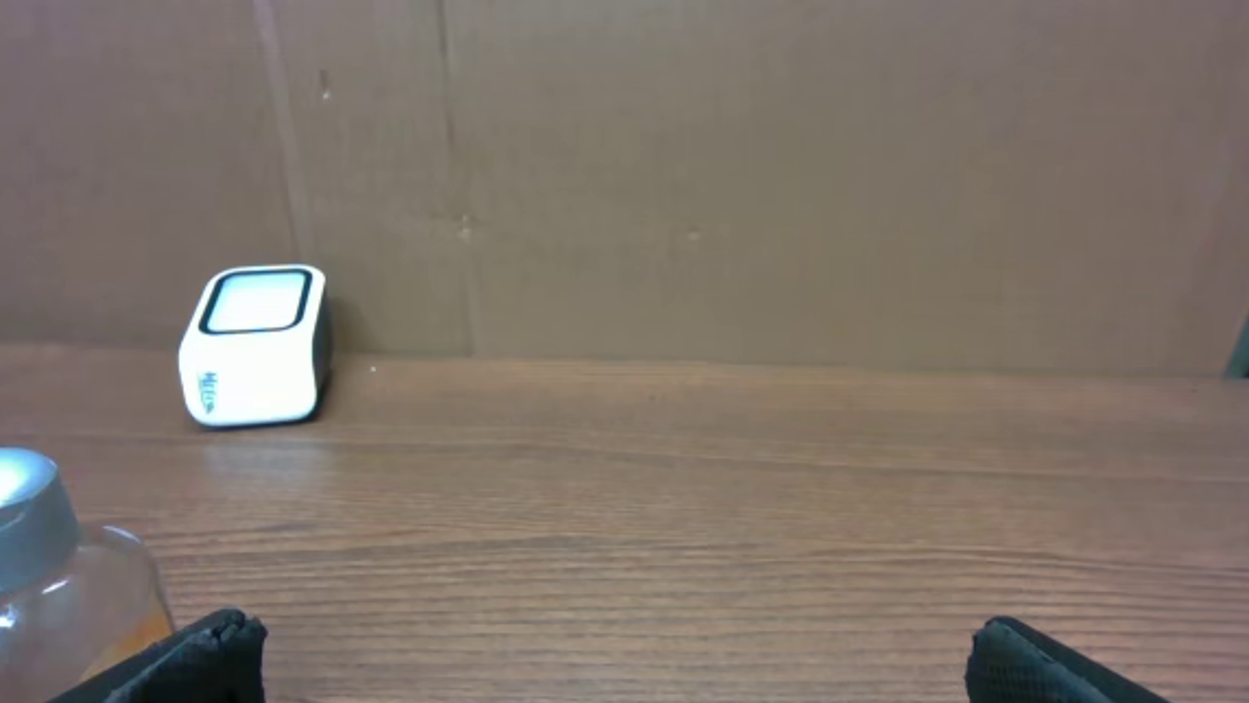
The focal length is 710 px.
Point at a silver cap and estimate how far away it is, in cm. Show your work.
Pixel: (9, 527)
Edges: (8, 448), (8, 590)
Size in pixels = 590 - 448 = 142 px
Actual size: about 3.5 cm
Distance = focal length * actual size / size in pixels = 710 * 3.5 / 142 = 17.5 cm
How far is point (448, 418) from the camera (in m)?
0.534
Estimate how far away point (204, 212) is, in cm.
60.8
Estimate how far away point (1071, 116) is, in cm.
53.3
